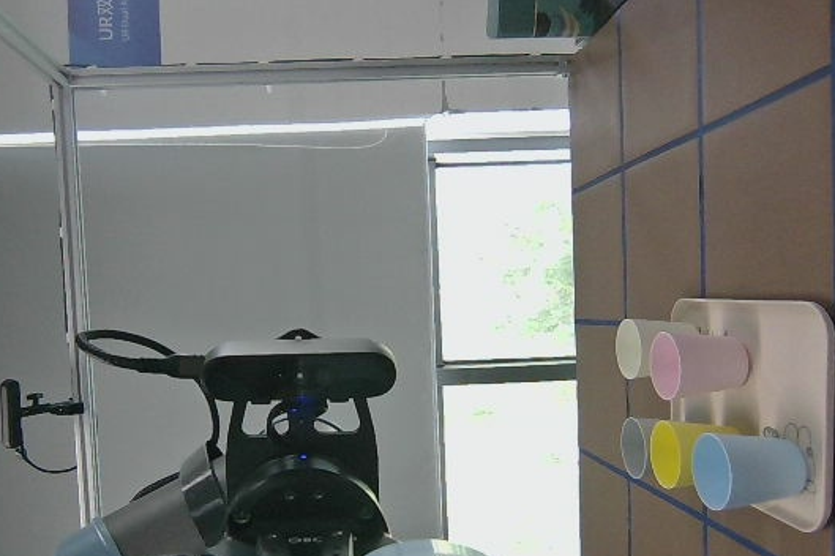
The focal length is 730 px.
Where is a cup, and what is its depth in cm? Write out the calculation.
Position in the image: (741, 471)
Edge pixels: (751, 436), (751, 504)
Size in pixels = 504 − 436 = 68 px
Actual size ≈ 6.5 cm
Distance = focal length × actual size ÷ size in pixels = 730 × 6.5 ÷ 68 = 69.8 cm
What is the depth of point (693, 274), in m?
0.908
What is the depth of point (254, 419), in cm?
35.3
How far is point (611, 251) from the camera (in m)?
1.167
